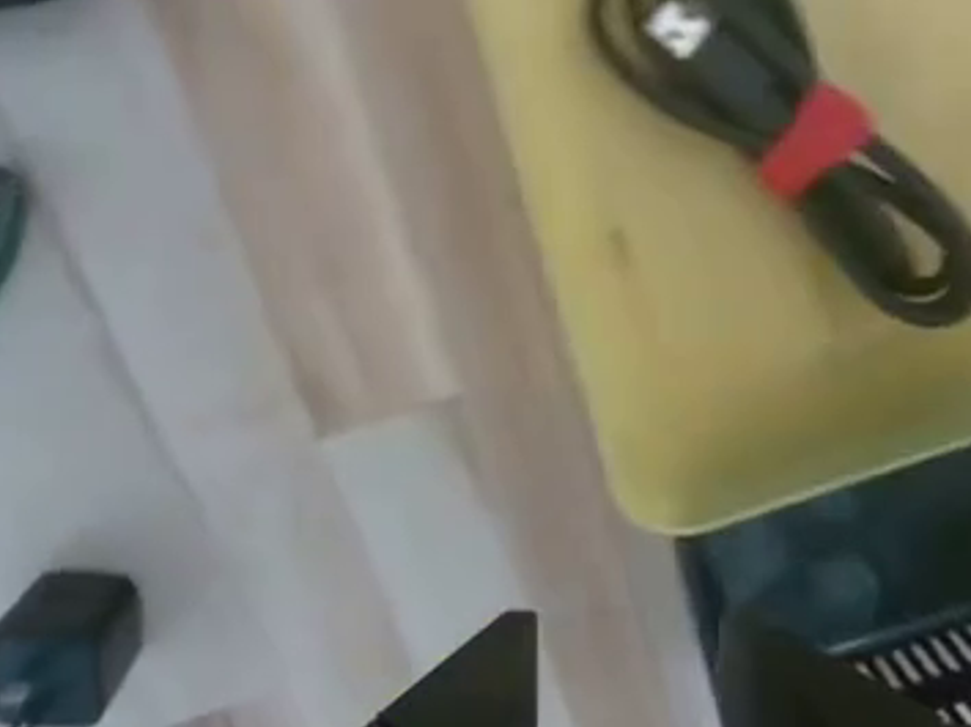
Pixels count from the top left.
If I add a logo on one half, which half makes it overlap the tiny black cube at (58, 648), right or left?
left
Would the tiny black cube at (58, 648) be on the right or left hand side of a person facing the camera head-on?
right
